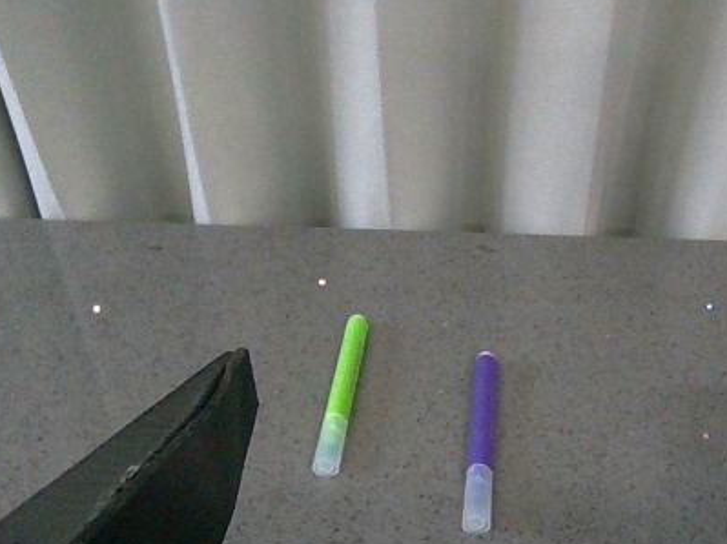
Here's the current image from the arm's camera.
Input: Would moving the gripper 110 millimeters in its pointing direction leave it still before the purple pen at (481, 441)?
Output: Yep
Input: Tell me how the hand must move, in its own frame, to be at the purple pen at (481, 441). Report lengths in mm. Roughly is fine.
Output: Left by 4 millimeters / down by 263 millimeters / forward by 240 millimeters
